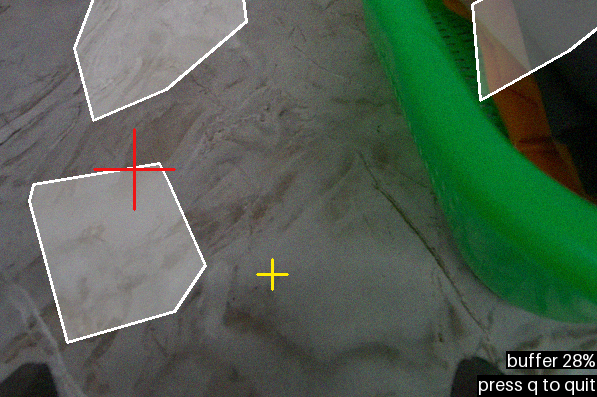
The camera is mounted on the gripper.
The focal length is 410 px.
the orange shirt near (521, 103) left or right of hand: Right
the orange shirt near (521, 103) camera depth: 18.3 cm
